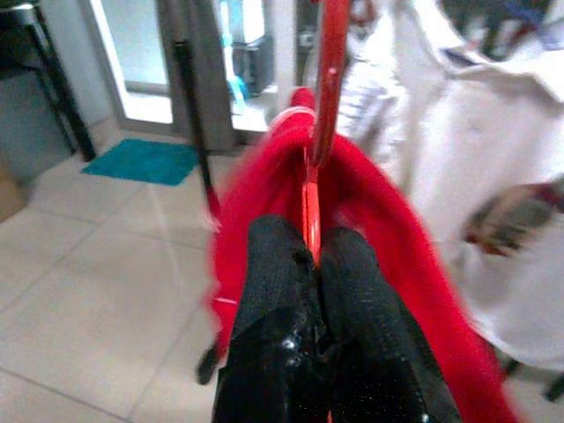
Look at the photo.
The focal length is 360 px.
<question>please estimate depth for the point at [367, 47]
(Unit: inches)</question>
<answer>14.3 in</answer>
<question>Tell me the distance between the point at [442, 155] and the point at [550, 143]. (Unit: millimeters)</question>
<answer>122 mm</answer>
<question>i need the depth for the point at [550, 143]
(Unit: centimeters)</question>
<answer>34.1 cm</answer>
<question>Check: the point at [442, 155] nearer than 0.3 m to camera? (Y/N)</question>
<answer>N</answer>
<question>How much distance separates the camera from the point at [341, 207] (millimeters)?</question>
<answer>126 mm</answer>
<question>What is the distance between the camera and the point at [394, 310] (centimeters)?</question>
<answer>6.3 cm</answer>
